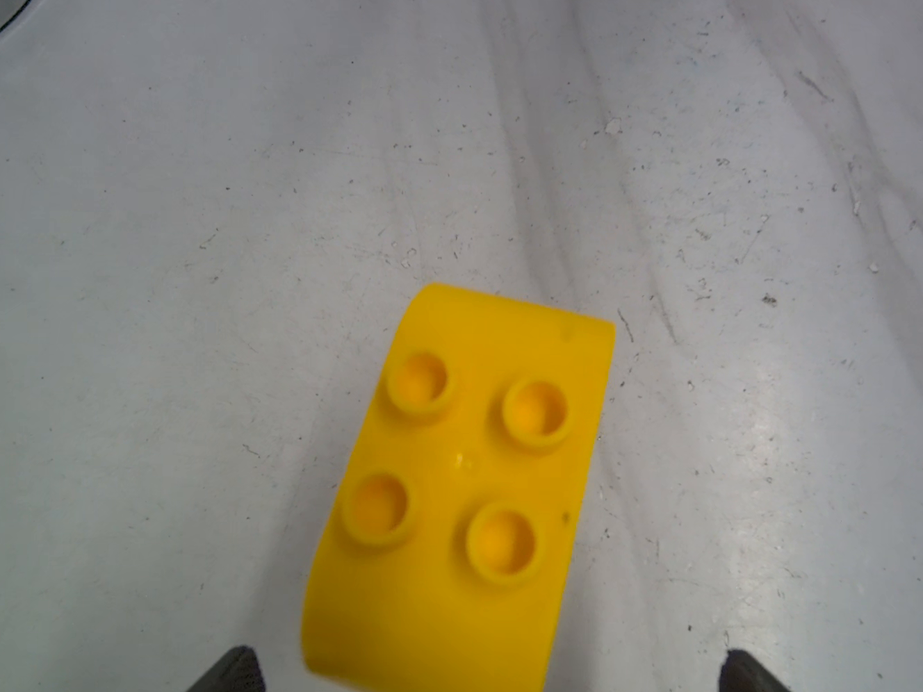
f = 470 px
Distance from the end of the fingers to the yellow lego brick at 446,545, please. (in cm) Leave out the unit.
4.5

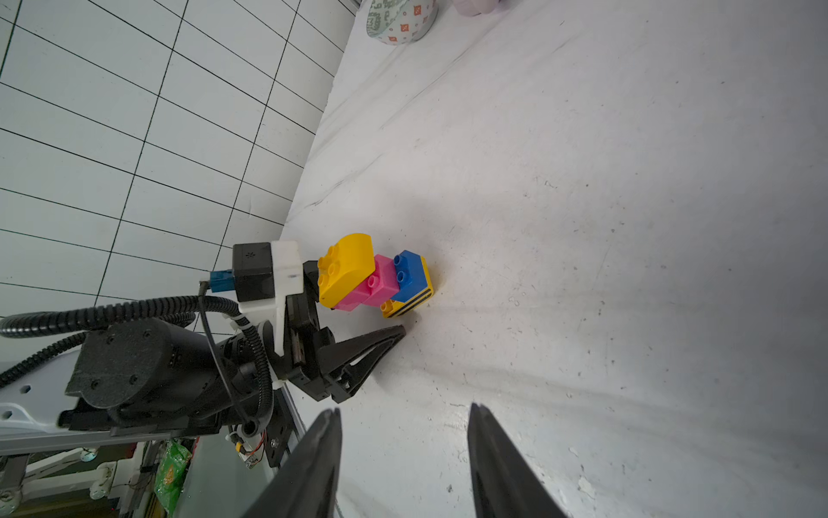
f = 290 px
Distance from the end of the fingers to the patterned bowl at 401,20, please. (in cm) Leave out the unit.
41.1

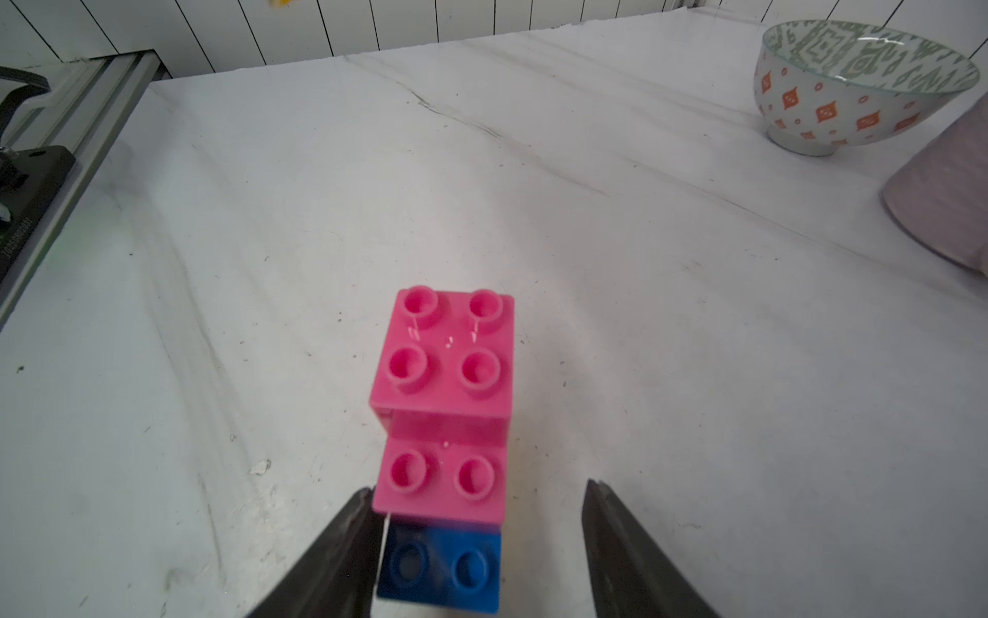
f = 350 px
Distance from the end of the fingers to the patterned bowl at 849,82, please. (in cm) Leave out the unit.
30.9

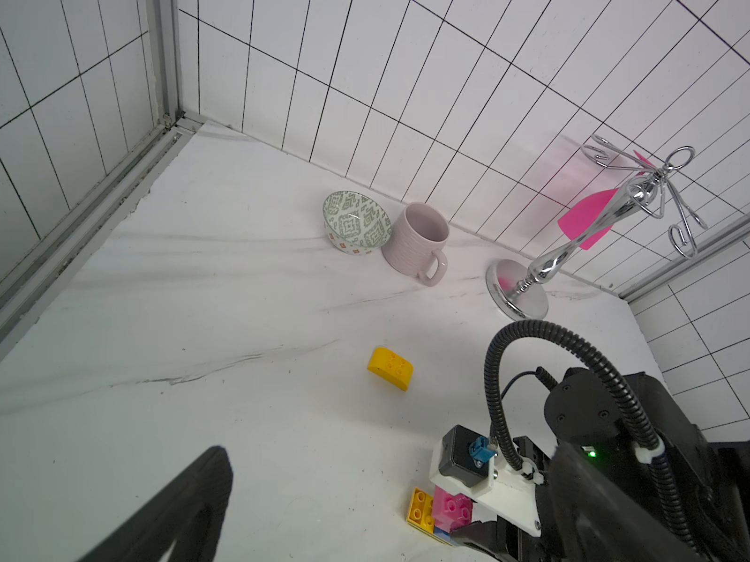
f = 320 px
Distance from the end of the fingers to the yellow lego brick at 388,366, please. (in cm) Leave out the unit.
34.2

